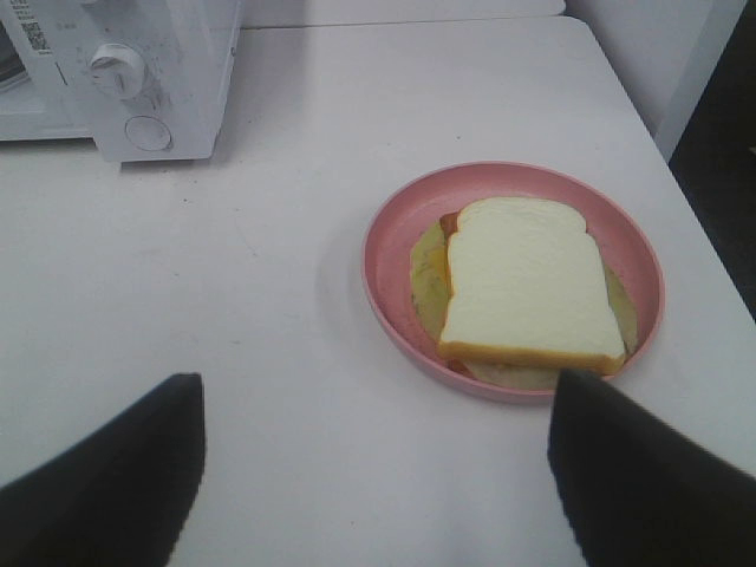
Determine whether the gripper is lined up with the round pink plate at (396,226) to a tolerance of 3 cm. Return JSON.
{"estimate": false}

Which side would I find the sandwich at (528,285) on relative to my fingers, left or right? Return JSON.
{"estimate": "right"}

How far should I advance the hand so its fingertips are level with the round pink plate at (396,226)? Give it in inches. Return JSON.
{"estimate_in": 13.5}

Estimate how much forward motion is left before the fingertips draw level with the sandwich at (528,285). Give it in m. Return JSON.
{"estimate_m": 0.245}

